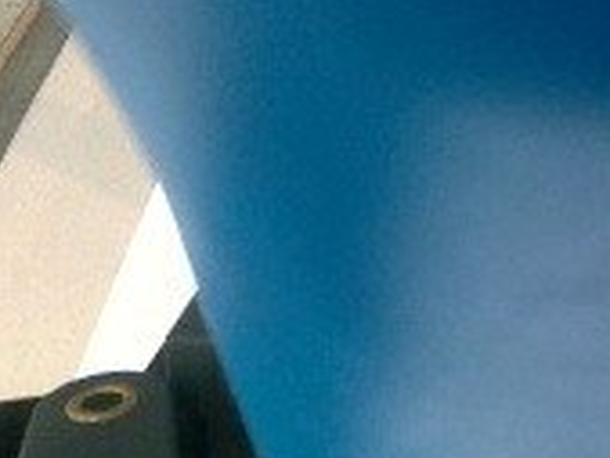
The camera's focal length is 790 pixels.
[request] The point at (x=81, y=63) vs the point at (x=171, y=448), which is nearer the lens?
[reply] The point at (x=171, y=448) is the nearer one.
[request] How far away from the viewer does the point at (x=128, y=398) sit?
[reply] Its depth is about 8.2cm.
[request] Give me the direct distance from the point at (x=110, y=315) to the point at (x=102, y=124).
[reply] Straight line: 124.5cm.
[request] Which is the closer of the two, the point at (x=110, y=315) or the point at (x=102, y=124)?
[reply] Looks like the point at (x=110, y=315).
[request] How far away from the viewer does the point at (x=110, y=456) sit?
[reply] Somewhere near 7.3cm.
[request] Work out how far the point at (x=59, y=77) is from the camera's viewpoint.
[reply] 164.4cm.
